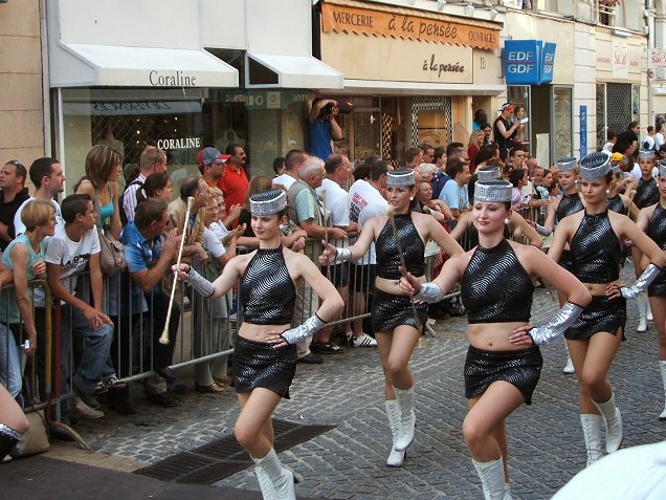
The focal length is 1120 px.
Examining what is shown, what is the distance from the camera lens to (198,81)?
14614 millimetres

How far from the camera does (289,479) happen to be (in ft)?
20.7

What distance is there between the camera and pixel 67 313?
8.55m

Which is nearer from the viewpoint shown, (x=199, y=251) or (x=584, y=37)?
(x=199, y=251)

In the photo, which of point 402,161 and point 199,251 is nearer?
point 199,251

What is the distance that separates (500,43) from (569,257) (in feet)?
56.8

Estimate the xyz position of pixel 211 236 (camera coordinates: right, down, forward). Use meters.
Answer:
(-1.03, -0.11, 9.48)

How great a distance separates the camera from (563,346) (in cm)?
1208

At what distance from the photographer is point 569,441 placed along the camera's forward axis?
26.6ft

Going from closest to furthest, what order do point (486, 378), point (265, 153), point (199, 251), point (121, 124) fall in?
point (486, 378), point (199, 251), point (121, 124), point (265, 153)

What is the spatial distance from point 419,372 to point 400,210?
8.90 feet

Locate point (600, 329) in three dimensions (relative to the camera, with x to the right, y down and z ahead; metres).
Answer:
(1.79, 0.53, 7.41)

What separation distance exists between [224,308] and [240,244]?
0.59 metres

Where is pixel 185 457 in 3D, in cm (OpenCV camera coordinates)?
(-104, 147, 795)

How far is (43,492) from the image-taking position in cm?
711

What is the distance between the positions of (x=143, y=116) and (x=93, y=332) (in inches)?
252

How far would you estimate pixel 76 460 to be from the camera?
7.82m

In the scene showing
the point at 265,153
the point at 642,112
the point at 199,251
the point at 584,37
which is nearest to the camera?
the point at 199,251

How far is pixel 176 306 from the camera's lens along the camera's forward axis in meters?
9.77

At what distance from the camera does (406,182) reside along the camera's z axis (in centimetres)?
818

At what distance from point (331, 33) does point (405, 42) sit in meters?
2.74

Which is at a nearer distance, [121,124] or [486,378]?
[486,378]

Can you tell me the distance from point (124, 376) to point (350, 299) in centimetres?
340
